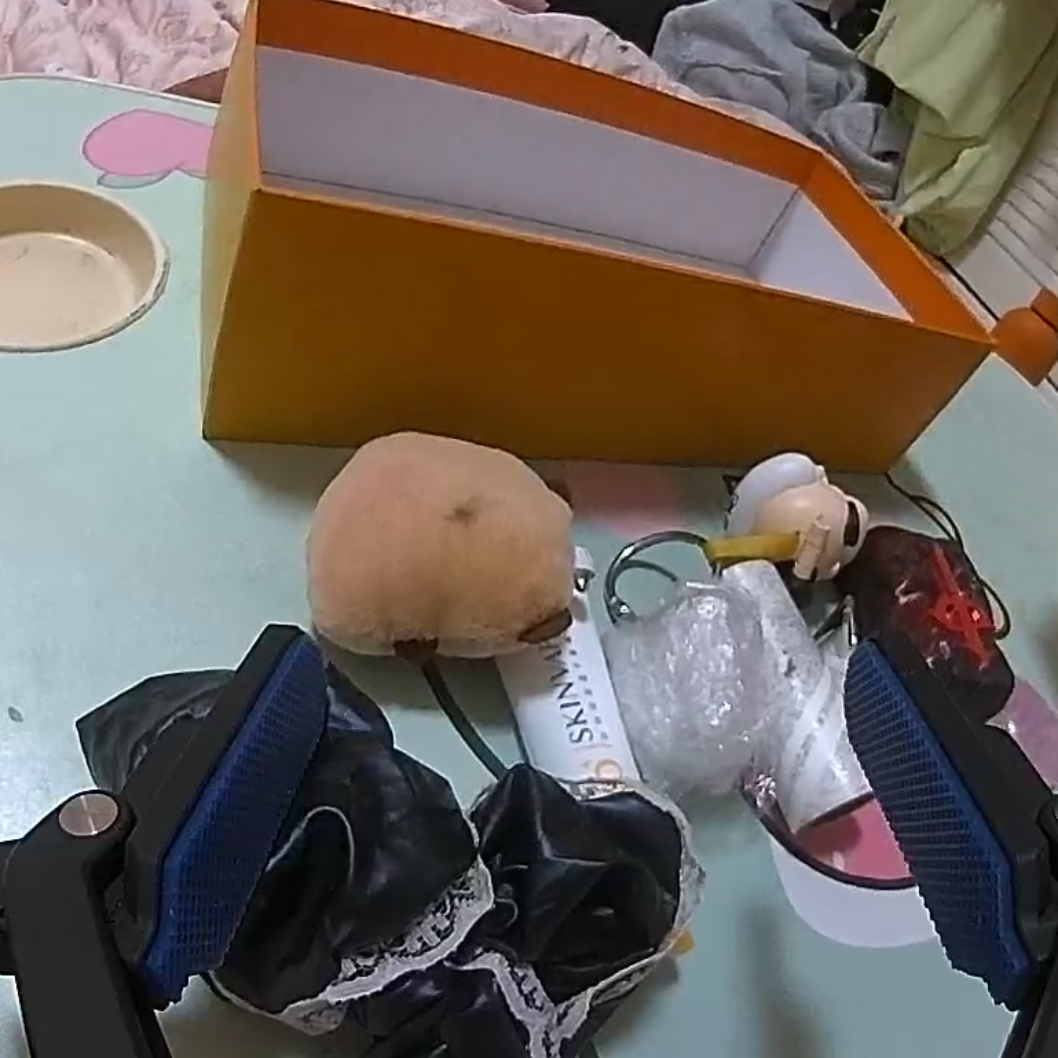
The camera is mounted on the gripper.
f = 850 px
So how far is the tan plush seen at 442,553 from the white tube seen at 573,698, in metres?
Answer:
0.038 metres
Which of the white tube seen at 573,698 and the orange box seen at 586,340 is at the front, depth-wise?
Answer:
the white tube
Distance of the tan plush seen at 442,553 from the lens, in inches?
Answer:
5.9 inches
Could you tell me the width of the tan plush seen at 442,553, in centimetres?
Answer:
5.1 centimetres
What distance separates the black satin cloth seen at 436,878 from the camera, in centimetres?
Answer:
10.0 centimetres
